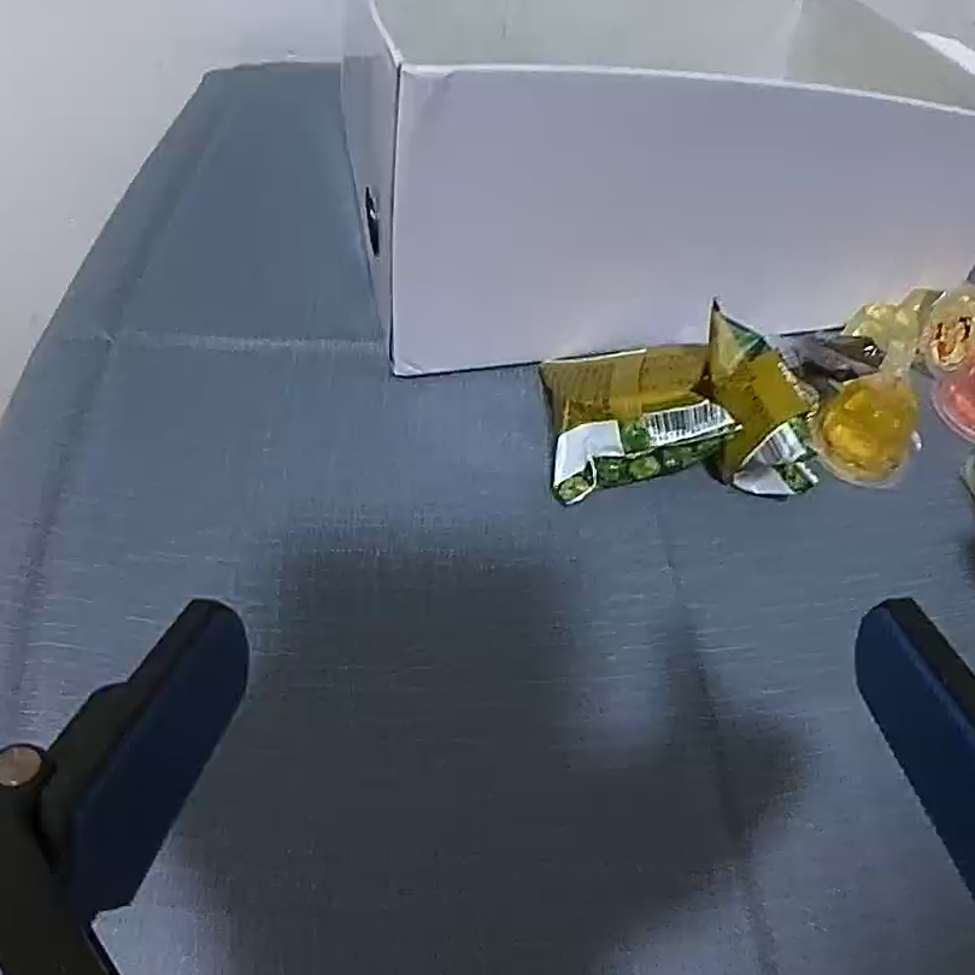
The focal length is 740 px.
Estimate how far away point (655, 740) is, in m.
0.189
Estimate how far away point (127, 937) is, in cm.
12.4
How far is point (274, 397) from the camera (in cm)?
25.3
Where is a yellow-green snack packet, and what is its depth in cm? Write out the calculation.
Pixel: (627, 412)
Endpoints: (555, 434), (727, 410)
Apparent span = sqrt((727 - 555)^2 + (434 - 410)^2) = 174 px
True span ≈ 5.6 cm
Distance = focal length * true span / apparent span = 740 * 5.6 / 174 = 23.8 cm
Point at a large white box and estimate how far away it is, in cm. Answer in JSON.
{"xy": [600, 141], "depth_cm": 21.7}
